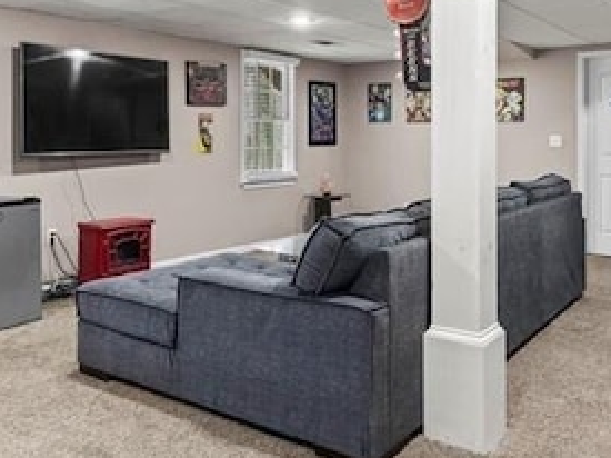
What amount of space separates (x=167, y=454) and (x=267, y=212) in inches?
197

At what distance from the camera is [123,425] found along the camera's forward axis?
313 cm

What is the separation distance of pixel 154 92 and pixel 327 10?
6.09ft

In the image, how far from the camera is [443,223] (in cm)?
292

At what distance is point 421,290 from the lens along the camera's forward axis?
9.81 ft

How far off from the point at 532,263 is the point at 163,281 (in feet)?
7.35

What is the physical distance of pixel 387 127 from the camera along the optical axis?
28.4 feet

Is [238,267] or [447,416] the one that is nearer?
[447,416]

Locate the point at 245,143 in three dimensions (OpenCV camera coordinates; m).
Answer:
(-0.66, -0.95, 7.36)

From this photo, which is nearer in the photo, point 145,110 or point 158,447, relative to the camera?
point 158,447

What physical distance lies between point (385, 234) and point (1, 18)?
12.1 feet

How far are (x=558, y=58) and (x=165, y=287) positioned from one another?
5516 millimetres

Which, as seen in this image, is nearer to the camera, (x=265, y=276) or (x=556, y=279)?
(x=265, y=276)

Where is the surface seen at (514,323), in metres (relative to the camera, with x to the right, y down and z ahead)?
(1.20, 0.52, 4.00)

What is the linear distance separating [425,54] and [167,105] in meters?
3.58

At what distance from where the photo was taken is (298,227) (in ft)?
27.0

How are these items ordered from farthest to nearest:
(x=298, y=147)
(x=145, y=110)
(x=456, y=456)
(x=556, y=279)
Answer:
(x=298, y=147), (x=145, y=110), (x=556, y=279), (x=456, y=456)

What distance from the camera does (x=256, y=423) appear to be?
3.06 metres

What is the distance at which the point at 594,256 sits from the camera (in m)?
7.24

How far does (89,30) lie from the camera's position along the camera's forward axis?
5537 mm

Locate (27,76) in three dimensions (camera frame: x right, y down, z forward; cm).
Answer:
(-209, -115, 497)

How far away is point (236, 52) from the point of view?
704 cm

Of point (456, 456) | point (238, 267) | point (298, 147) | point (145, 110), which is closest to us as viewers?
point (456, 456)
